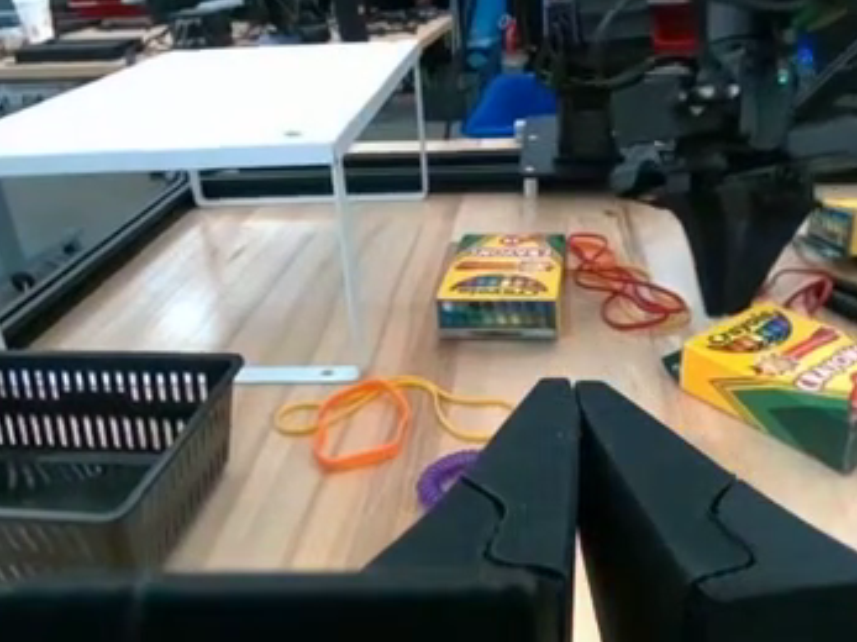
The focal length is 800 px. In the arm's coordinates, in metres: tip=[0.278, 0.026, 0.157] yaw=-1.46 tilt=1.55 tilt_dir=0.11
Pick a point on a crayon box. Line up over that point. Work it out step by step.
Crayon box: pixel (500, 297)
Where the gripper would land: below the image
Error right in the image ≈ -0.021 m
Error up in the image ≈ 0.342 m
Image right, in the arm's axes = (cos(yaw), sin(yaw)) = (cos(-1.46), sin(-1.46)) = (0.111, -0.994)
Image up, in the arm's axes = (-sin(yaw), cos(yaw)) = (0.994, 0.111)
Move = error right × image right + error up × image up = -0.021 × (0.111, -0.994) + 0.342 × (0.994, 0.111) = (0.338, 0.059) m
Target = tip + move = (0.278, 0.026) + (0.338, 0.059) = (0.616, 0.085) m
Length of the move = √(0.338² + 0.059²) = 0.343 m
Lined up before moving (within 0.02 m)? 0.343 ≥ 0.02, so no
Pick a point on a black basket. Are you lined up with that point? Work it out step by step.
Black basket: pixel (33, 462)
Where the gripper would land: below the image
Error right in the image ≈ -0.252 m
Error up in the image ≈ 0.234 m
Image right, in the arm's axes = (cos(yaw), sin(yaw)) = (cos(-1.46), sin(-1.46)) = (0.111, -0.994)
Image up, in the arm's axes = (-sin(yaw), cos(yaw)) = (0.994, 0.111)
Move = error right × image right + error up × image up = -0.252 × (0.111, -0.994) + 0.234 × (0.994, 0.111) = (0.205, 0.276) m
Target = tip + move = (0.278, 0.026) + (0.205, 0.276) = (0.483, 0.302) m
Length of the move = √(0.205² + 0.276²) = 0.344 m
Lined up (within 0.02 m)? 0.344 ≥ 0.02, so no
